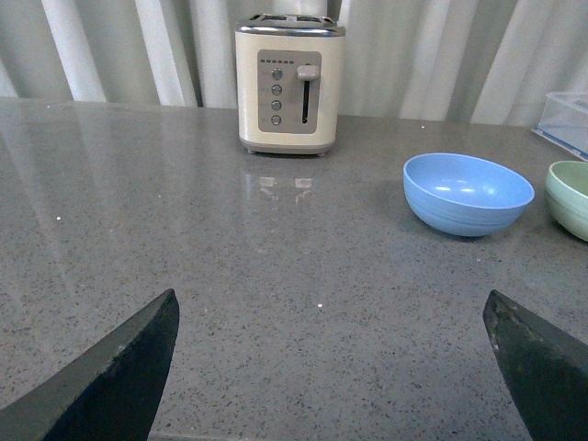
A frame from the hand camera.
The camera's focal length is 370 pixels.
The sideways correction needed to align the end effector with the blue bowl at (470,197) is 0.216 meters right.
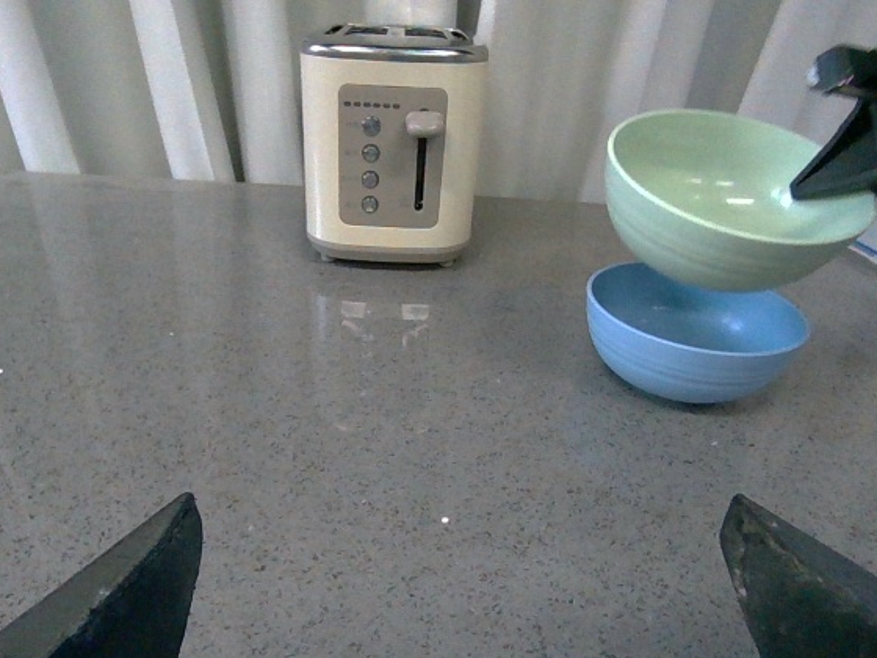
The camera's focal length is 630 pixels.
The sideways correction needed to align the end effector with the blue bowl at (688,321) is 0.214 meters right.
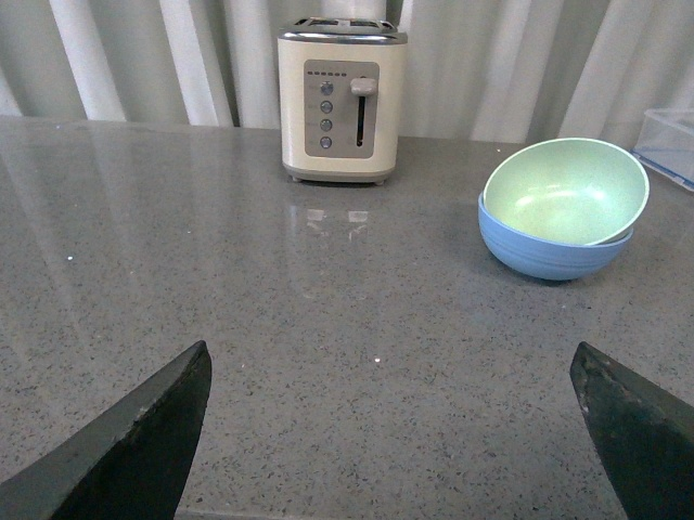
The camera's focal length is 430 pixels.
The sideways correction needed to align the end effector with the blue bowl at (536,257) is 0.159 meters right.
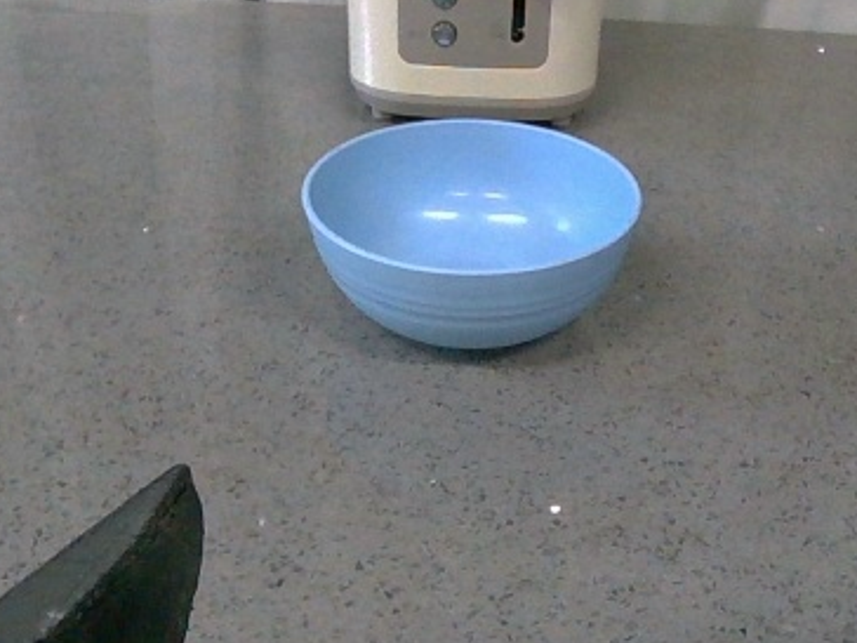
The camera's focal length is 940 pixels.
The sideways correction needed to align the end effector with the blue bowl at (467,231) is 0.022 meters left.
